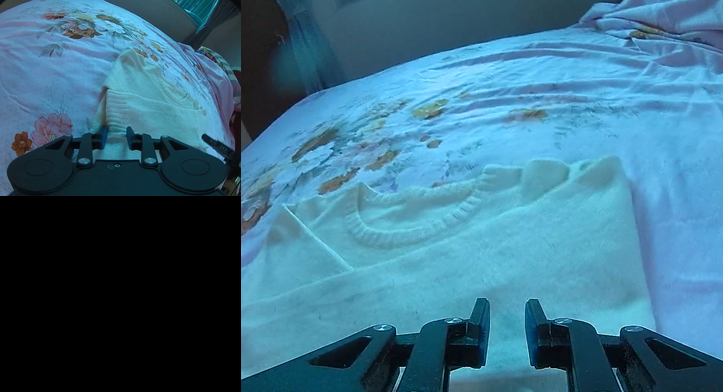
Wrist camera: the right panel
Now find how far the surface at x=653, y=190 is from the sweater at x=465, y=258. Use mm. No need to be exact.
around 160 millimeters

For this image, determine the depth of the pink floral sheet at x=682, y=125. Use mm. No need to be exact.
around 307 millimeters

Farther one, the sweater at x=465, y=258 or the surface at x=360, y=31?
the surface at x=360, y=31

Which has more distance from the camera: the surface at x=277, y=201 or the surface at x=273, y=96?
the surface at x=273, y=96

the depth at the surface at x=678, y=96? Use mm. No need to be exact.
around 362 millimeters

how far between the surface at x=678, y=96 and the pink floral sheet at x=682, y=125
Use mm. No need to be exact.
around 88 millimeters

